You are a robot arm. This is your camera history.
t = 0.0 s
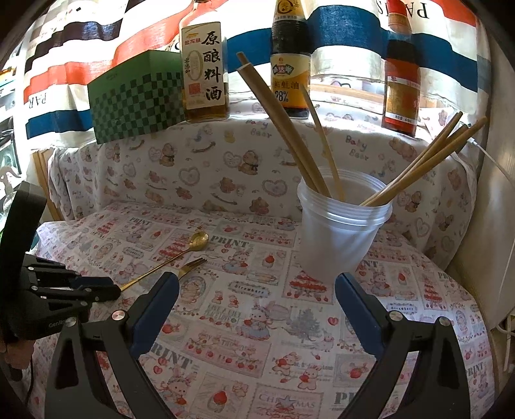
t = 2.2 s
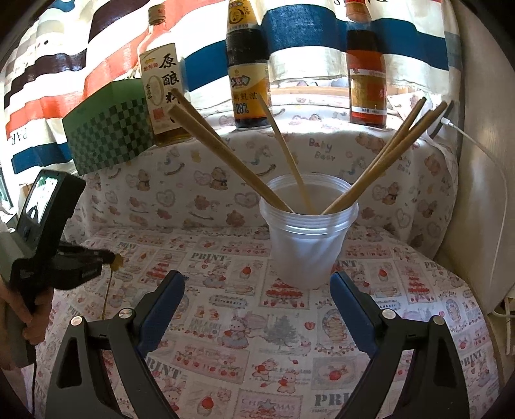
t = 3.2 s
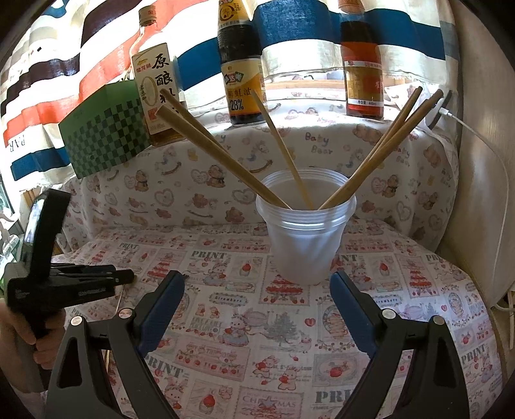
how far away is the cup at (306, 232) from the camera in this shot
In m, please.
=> Around 0.155 metres.
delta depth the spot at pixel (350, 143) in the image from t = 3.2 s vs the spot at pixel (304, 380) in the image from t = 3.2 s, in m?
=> Around 0.101 metres.
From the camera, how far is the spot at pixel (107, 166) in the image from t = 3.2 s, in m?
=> Around 0.253 metres.
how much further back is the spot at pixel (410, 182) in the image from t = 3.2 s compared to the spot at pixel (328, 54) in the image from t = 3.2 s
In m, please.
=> Around 0.048 metres.
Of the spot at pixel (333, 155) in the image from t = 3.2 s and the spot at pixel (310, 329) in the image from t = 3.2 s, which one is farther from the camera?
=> The spot at pixel (333, 155) in the image from t = 3.2 s.
